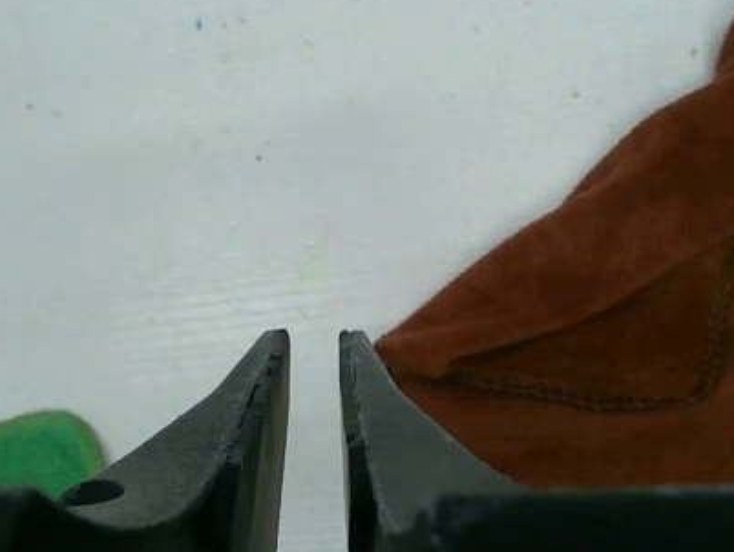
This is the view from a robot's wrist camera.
<question>I'm wondering how far the spot at pixel [57, 342] is from the spot at pixel [187, 477]. (in cm) A rough figure will do. Don't use digits.</question>
<answer>Twenty-one centimetres.</answer>
<question>Of the spot at pixel [723, 178] and the spot at pixel [57, 342], is the latter farther from the camera? Write 1 for yes and 0 for no.</question>
<answer>1</answer>
<question>I need the actual distance from the spot at pixel [723, 178] to the spot at pixel [221, 116], not the on-screen one. (in cm) A rough figure will do. Don't use digits.</question>
<answer>Eighteen centimetres.</answer>
<question>The spot at pixel [176, 50] and the spot at pixel [81, 320]: distance? (in cm) A rough figure will do. Don't use digits.</question>
<answer>Eleven centimetres.</answer>
